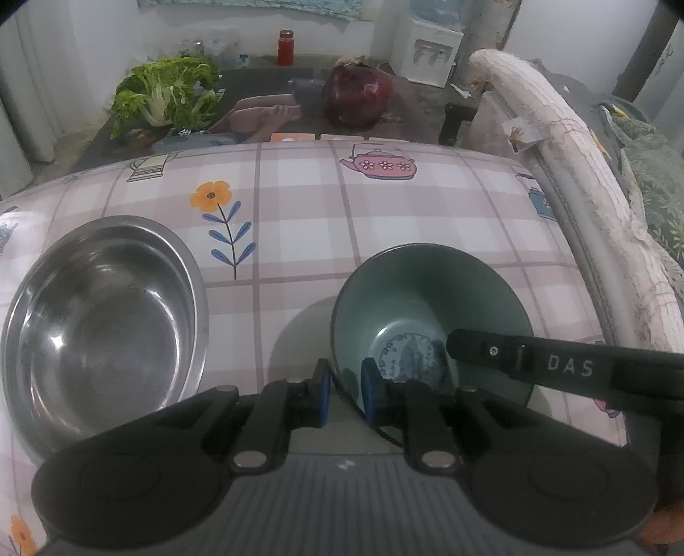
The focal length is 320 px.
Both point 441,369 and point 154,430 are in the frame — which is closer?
point 154,430

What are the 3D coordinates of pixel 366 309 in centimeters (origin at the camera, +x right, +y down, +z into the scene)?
(1.4, 1.0, 18.6)

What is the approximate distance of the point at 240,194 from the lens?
0.25 m

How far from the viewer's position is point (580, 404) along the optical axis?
199mm

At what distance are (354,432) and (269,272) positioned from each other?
0.399 ft

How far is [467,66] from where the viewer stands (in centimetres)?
136.0

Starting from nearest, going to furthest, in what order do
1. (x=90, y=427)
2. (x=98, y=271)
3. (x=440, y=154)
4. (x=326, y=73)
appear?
1. (x=90, y=427)
2. (x=98, y=271)
3. (x=440, y=154)
4. (x=326, y=73)

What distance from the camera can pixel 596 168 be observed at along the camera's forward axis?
27.1 centimetres

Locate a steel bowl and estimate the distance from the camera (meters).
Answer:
(103,325), 0.175 meters

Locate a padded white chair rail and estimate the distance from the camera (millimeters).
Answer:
(577, 180), 293 millimeters

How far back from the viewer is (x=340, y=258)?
0.770 feet

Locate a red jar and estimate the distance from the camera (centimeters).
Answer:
[285,47], 127.1 centimeters

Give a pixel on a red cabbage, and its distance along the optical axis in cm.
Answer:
[357,96], 34.9 cm

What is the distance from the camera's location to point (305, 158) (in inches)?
11.21

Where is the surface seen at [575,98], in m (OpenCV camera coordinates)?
(0.458, -0.382, 0.415)

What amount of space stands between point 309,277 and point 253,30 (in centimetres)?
177.7

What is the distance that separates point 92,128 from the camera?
3.358 ft

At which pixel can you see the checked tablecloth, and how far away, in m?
(342, 214), 0.255 m

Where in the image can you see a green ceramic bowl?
(428, 317)

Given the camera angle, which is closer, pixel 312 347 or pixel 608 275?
pixel 312 347

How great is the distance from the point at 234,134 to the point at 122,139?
0.19m

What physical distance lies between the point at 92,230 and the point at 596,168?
1.642ft

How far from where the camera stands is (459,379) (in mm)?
184
